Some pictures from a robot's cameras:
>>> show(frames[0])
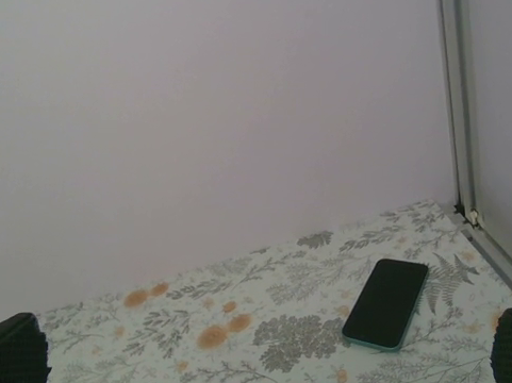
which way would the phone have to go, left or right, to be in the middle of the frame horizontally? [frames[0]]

Left

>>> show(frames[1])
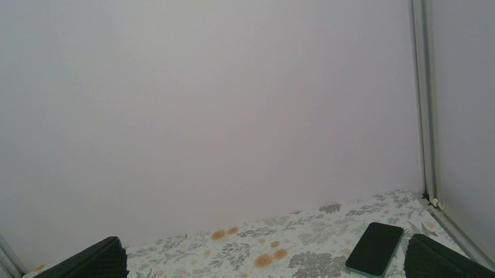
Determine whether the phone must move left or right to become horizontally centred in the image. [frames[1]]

Left

